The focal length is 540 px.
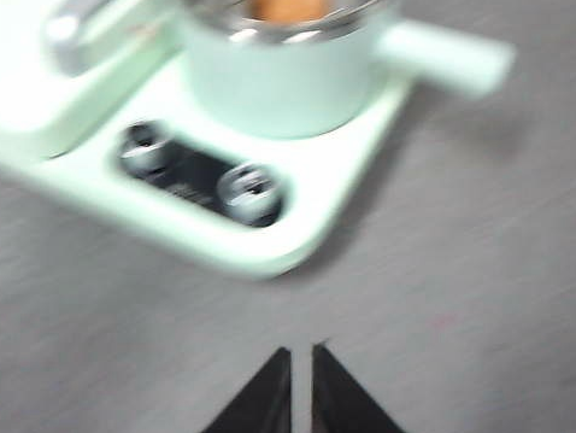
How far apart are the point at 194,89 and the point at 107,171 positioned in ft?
0.286

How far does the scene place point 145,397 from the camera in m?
0.341

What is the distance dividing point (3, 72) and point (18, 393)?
21.8 cm

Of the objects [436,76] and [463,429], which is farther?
[436,76]

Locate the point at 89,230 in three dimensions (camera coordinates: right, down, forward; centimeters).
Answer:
(-15.0, 1.1, 41.7)

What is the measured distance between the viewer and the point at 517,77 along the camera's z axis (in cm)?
51.9

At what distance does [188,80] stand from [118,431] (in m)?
0.247

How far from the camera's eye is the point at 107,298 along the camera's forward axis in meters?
0.382

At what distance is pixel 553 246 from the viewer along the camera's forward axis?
1.329ft

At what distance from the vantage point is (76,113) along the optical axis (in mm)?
380

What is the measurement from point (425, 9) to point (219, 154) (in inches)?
13.04

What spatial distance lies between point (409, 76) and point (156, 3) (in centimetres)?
20.6

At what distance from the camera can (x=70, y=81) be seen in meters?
0.382

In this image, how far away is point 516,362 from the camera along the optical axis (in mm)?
352

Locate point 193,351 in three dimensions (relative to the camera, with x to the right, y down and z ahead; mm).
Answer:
(-63, 90, 358)

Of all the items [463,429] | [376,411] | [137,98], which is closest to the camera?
[376,411]

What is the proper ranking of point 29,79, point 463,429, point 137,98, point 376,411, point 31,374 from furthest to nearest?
point 137,98, point 29,79, point 31,374, point 463,429, point 376,411

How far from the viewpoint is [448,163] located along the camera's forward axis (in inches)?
17.94

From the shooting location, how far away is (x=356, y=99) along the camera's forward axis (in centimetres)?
39.3

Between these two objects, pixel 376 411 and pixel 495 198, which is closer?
pixel 376 411

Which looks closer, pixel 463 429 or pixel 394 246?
pixel 463 429

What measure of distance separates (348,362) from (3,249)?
0.873 feet

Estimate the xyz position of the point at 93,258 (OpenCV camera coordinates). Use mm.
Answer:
(-143, 31, 402)
